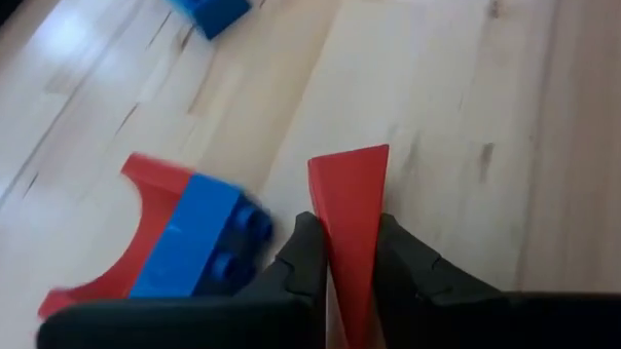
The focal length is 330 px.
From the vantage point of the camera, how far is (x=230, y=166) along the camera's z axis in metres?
0.15

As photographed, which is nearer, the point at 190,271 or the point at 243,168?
the point at 190,271

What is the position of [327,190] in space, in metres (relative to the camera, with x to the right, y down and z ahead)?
(0.005, 0.005, 0.098)

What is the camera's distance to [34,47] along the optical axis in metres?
0.21

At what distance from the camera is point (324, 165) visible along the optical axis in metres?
0.10

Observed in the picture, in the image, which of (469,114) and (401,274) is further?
(469,114)

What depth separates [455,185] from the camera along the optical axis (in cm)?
12.3

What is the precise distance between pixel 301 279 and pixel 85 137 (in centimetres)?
16.1

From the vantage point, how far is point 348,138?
14.0 cm

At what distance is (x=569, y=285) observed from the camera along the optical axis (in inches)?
4.06

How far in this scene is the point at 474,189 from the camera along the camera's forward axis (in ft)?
0.40

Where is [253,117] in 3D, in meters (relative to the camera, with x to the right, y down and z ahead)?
(-0.026, -0.026, 0.154)

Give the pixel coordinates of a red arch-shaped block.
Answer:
(160, 217)

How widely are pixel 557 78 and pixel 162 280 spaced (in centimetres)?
16.2

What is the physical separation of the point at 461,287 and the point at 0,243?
0.20 metres

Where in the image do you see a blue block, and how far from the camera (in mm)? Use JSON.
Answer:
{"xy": [205, 233], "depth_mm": 100}

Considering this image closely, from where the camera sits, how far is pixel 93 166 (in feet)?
0.53

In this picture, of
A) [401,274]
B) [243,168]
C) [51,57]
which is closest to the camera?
[401,274]

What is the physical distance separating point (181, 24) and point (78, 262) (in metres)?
0.14

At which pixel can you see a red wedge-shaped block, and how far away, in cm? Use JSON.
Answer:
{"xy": [354, 192], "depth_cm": 9.7}
